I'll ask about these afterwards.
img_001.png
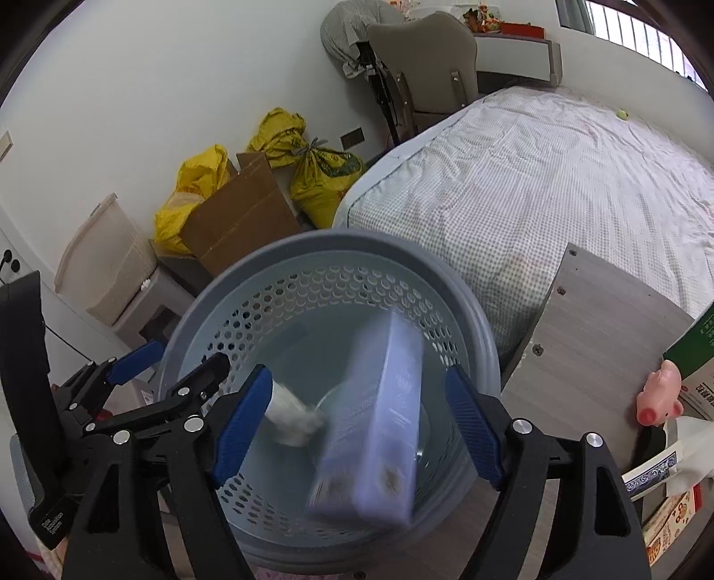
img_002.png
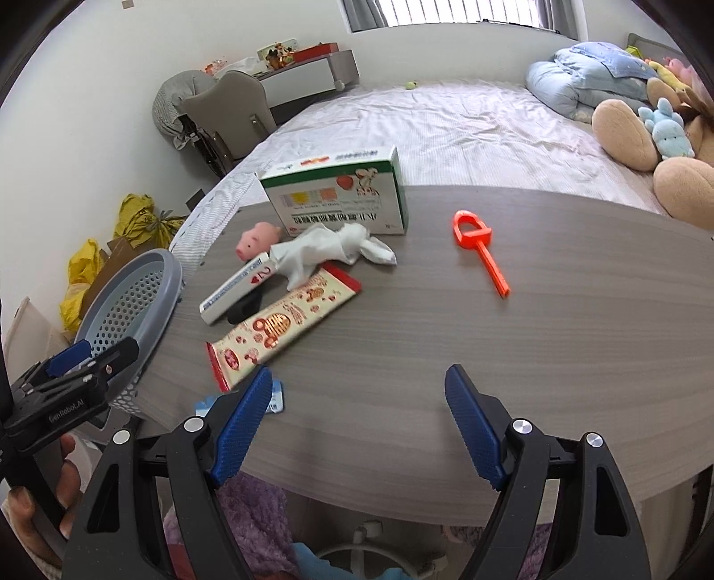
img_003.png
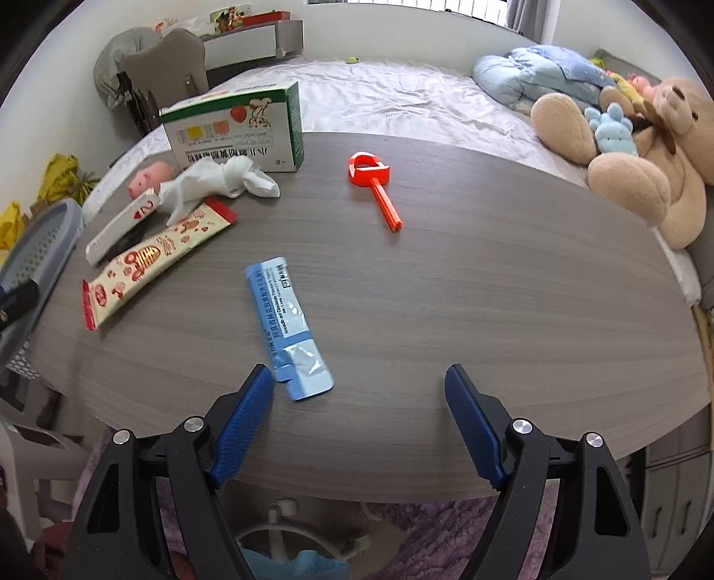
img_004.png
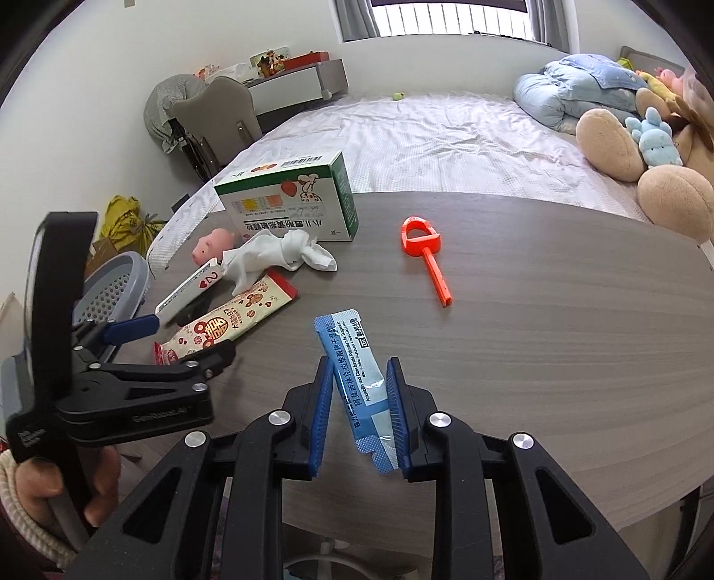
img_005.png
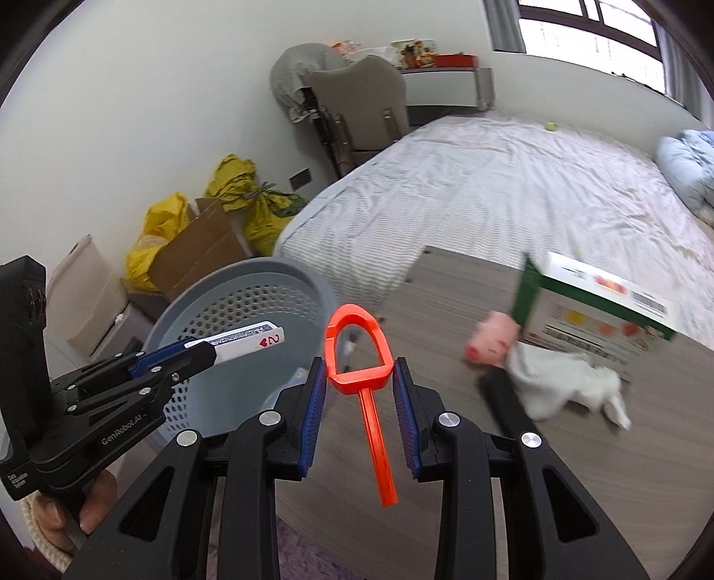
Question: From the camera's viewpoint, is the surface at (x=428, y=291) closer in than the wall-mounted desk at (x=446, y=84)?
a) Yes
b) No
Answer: a)

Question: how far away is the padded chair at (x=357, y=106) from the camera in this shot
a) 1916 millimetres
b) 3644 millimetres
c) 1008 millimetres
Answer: c)

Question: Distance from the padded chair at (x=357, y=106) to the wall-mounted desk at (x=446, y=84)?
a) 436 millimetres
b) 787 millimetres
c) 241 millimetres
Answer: a)

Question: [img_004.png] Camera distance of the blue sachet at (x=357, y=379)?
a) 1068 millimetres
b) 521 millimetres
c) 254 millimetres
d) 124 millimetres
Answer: d)

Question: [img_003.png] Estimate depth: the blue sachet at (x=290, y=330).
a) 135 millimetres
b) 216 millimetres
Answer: a)

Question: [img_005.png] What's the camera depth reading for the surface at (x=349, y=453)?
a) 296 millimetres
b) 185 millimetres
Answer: b)

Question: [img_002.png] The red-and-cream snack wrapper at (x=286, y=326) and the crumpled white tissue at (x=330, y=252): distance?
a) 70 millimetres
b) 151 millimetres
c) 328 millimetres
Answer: a)

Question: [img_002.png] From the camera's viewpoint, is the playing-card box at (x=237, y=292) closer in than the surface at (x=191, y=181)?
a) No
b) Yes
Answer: b)

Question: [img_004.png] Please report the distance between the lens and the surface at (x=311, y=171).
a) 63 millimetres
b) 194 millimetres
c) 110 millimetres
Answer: b)

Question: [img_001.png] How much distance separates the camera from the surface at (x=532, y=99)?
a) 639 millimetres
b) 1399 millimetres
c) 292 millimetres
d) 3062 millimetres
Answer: a)

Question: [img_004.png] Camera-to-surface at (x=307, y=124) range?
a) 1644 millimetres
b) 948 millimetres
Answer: b)

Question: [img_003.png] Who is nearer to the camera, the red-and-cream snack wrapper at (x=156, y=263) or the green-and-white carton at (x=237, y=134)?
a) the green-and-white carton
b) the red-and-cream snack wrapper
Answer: b)

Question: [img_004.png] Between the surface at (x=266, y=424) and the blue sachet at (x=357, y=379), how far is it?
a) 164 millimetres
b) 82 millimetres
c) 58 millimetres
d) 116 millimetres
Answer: c)

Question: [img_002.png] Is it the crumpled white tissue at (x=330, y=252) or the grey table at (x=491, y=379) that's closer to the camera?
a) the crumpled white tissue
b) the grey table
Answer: b)

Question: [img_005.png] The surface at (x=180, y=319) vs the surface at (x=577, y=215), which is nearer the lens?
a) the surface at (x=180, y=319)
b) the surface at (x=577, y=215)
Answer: a)

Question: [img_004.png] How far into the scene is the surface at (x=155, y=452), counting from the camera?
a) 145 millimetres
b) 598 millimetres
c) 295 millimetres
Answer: a)

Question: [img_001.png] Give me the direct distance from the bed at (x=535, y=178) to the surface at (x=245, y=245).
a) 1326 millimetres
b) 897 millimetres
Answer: b)

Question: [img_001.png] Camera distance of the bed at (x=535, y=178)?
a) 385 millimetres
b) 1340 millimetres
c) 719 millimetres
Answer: a)

